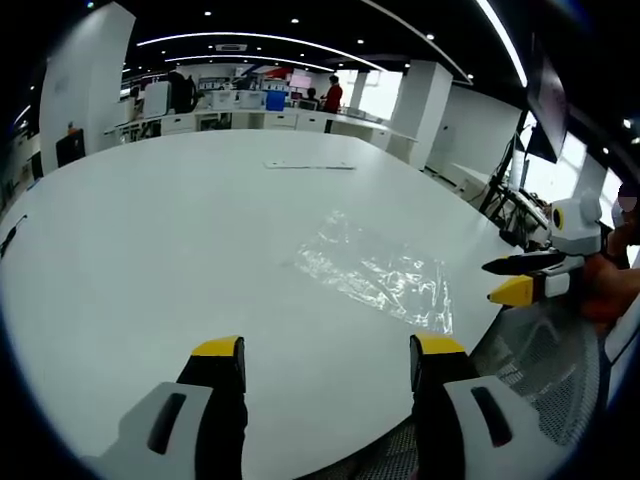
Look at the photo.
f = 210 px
| farther from lens, pixel (445,321) or the thin flat strip at (308,166) | The thin flat strip at (308,166). |
| the white table at (150,260) compared to pixel (420,167), nearer | The white table at (150,260). |
| distance to pixel (432,244) minus distance to the white tabletop at (150,240) | 6 inches. |
| farther target (pixel (402,106), pixel (242,214)) | Pixel (402,106). |
| sensor-to-pixel (432,158) distance | 179 inches. |
| Euclidean distance the white tabletop at (150,240) to the thin flat strip at (308,166) | 19 inches. |
